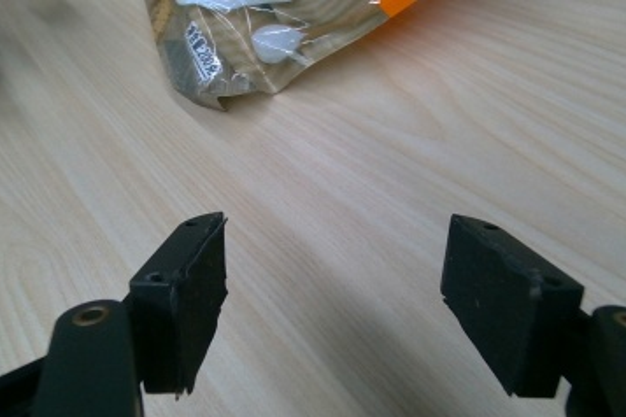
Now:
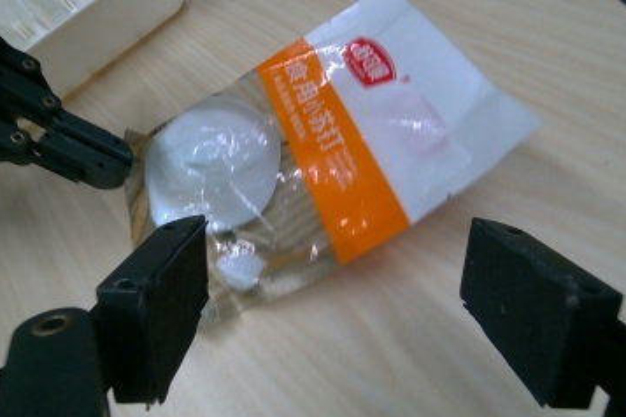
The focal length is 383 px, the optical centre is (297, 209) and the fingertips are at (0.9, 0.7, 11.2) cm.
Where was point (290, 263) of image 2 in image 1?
[332, 30]
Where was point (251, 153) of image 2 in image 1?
out of view
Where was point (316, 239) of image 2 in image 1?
[359, 7]
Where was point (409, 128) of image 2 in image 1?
out of view
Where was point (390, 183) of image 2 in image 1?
out of view
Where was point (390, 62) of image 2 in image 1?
out of view
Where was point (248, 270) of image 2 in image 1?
[285, 44]
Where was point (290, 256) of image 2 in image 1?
[332, 25]
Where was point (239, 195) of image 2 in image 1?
out of view
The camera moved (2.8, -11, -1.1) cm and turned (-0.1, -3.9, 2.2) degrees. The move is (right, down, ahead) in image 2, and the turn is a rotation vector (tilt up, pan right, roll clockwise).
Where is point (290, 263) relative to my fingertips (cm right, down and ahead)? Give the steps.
In image 1: (332, 30)
Lens distortion: small
Corrected for the turn = (332, 30) rotated by (0.1, 3.9, -2.2) degrees = (352, 26)
Shift in y = 26 - 263 = -237 px
Pixels from centre = 26 - 209 = -183 px
Depth = (focal length * move down - pixels from centre * move ahead) / shift = (383 * (-11) - (-183) * (-1.1)) / (-237) = (-4213 - 201.3) / (-237) = -4414.3 / (-237) = 18.6 cm
Right of the camera = (x - centre x) * depth / focal length = (290 - 297) * 18.6 / 383 = -0.3 cm
Down from the camera = (y - centre y) * depth / focal length = (263 - 209) * 18.6 / 383 = 2.6 cm
Offset = (right, down, depth) - fingertips = (-0.3, 2.6, 18.6) - (0.9, 0.7, 11.2) = (-1.2, 1.9, 7.4) cm
If I closed now, would that point be between the fingertips? no
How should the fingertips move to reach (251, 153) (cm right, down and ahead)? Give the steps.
In image 1: out of view, so can't triangulate
Depth: about 20.3 cm
Right of the camera = (x - centre x) * depth / focal length = (251 - 297) * 20.3 / 383 = -2.4 cm
Down from the camera = (y - centre y) * depth / focal length = (153 - 209) * 20.3 / 383 = -3.0 cm
Offset = (right, down, depth) - fingertips = (-2.4, -3.0, 20.3) - (0.9, 0.7, 11.2) = (-3.3, -3.7, 9.1) cm
If I closed now, would that point be between the fingertips? no
